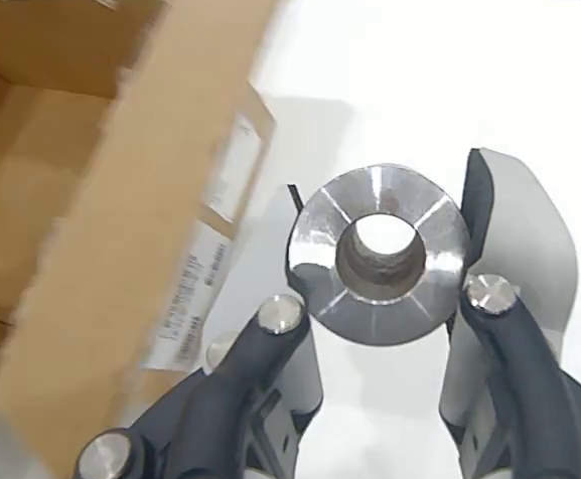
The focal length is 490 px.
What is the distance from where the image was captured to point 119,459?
0.263 feet

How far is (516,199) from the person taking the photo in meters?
0.097

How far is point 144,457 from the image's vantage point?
80 millimetres

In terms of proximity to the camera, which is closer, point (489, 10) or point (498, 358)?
point (498, 358)

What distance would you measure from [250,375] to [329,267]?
0.093 ft

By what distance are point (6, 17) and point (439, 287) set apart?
0.412m

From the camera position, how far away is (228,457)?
2.85 inches

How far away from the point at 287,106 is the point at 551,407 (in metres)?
0.387

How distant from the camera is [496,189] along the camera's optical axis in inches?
3.90

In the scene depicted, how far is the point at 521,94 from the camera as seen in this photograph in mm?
353

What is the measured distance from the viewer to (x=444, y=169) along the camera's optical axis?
0.361 meters

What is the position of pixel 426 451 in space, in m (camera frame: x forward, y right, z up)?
(0.322, 0.086, -0.137)

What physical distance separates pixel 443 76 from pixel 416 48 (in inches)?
1.53

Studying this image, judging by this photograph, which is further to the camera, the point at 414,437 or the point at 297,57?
the point at 297,57

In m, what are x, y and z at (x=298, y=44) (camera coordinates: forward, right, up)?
(0.439, 0.004, 0.173)

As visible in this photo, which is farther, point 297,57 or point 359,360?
point 297,57

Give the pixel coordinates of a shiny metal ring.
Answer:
(378,266)

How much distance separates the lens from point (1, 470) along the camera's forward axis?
42.5cm
